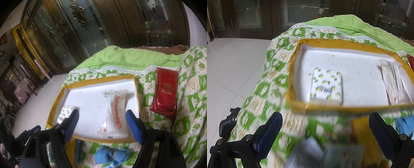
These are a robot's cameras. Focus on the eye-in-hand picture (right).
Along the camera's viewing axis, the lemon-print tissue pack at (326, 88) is 7.8 in out.
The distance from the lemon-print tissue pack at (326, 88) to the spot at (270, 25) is 50.7 in.
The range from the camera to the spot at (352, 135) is 6.5 in.
